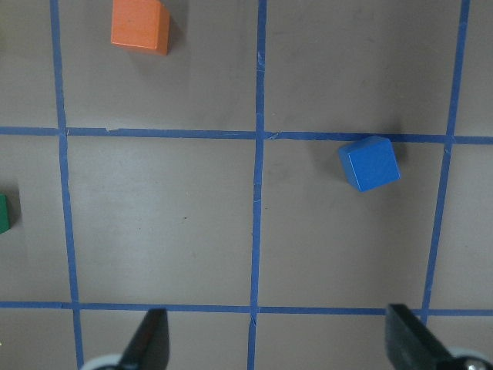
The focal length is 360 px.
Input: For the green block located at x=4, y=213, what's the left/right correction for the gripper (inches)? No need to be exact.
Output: 13 left
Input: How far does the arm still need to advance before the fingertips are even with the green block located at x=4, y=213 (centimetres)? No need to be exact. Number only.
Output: 30
